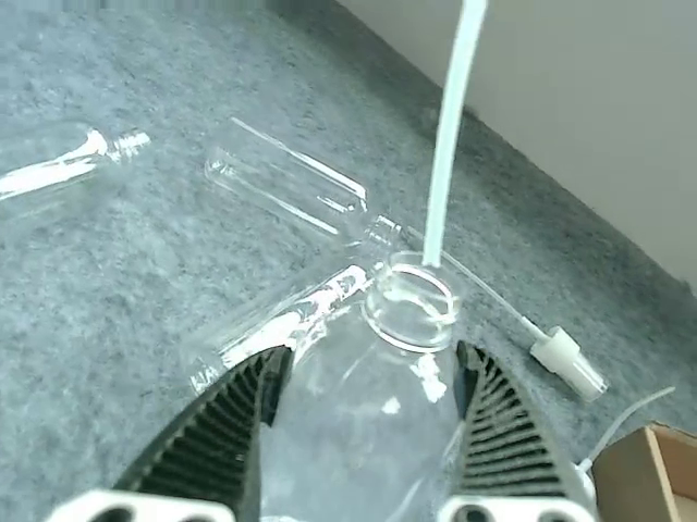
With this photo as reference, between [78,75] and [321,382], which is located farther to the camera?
[78,75]

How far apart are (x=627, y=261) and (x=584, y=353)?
0.14 meters

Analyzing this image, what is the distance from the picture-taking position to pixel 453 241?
0.34m

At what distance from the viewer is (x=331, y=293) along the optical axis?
0.27 m

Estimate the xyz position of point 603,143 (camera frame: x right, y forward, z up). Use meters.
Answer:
(0.210, 0.428, 0.103)

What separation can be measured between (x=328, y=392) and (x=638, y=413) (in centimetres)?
26.5

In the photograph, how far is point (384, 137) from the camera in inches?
15.80

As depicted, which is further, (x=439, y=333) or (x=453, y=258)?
(x=453, y=258)

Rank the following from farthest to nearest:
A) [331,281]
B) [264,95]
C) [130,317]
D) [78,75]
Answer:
[264,95] > [78,75] > [331,281] > [130,317]

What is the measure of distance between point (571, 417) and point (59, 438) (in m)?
0.25

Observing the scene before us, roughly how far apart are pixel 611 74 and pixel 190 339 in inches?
15.34

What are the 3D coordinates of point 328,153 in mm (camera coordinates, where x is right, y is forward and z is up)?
(-24, 355, 78)

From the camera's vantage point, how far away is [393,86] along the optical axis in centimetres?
47.1

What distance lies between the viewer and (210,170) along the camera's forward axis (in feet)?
0.97

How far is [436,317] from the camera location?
0.10 meters

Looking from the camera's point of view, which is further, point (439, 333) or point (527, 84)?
point (527, 84)

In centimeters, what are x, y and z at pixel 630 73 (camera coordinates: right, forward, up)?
(21.7, 39.8, 15.3)

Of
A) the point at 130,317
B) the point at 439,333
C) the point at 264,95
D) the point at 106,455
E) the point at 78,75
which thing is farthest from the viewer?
the point at 264,95

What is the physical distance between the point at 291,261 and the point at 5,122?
16.7 cm

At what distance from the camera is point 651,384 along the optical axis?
32.0cm

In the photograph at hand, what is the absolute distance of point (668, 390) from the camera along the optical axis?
0.30 meters

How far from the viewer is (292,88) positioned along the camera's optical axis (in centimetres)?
39.7

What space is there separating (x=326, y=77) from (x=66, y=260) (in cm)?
28.5
